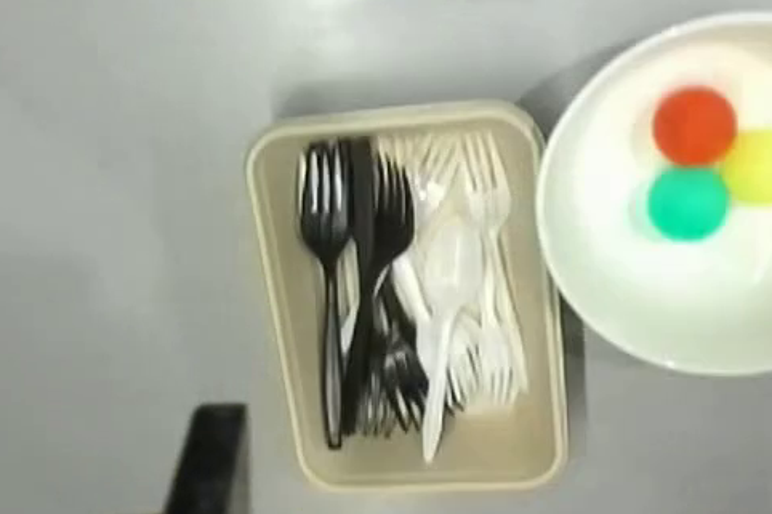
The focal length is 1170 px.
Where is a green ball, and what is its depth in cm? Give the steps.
Position in the image: (687, 191)
Edge pixels: (647, 204), (727, 204)
Size in the image = 727 − 647 = 80 px
Physical size ≈ 3.8 cm
Depth = focal length × physical size / size in the image = 1170 × 3.8 / 80 = 55.6 cm
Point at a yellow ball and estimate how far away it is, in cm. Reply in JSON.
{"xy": [766, 156], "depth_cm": 56.5}
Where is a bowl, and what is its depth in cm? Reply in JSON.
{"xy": [745, 300], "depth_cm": 59.7}
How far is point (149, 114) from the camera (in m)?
0.648
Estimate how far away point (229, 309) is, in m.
0.692
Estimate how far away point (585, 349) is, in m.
0.665
